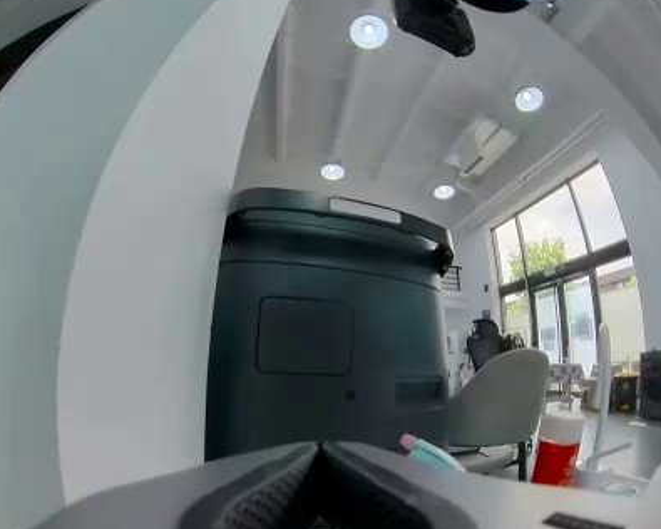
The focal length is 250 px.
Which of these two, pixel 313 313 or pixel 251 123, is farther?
pixel 251 123

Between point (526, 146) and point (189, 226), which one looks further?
point (526, 146)

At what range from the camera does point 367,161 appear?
5894mm

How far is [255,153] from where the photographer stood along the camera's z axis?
5.83 m

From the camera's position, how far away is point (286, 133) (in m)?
5.38

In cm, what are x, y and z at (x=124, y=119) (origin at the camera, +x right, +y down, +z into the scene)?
(-11.2, -8.8, 11.3)

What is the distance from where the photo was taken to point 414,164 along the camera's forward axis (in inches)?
226.90

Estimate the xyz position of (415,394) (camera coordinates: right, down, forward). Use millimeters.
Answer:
(157, 226, 400)

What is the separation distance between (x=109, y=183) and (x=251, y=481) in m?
0.15

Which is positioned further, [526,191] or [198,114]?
[526,191]

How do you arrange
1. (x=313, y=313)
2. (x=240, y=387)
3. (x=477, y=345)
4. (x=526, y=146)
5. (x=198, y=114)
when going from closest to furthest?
(x=198, y=114) < (x=240, y=387) < (x=313, y=313) < (x=477, y=345) < (x=526, y=146)

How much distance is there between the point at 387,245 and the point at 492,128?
5.59 meters

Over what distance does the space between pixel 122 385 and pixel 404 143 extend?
609.9cm

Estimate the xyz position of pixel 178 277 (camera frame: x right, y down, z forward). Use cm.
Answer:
(-13.4, 0.7, 20.3)

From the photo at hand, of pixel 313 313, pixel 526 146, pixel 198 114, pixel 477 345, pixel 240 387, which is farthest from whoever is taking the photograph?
pixel 526 146

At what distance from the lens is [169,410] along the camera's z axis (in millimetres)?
169

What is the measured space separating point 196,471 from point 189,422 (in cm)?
20.5

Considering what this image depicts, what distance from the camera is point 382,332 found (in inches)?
16.50

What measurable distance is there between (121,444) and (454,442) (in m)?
0.75

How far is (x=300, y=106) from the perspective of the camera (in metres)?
4.81

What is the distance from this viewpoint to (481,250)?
6.07m

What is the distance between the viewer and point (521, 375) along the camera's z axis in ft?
1.78

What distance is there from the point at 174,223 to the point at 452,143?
6136 millimetres
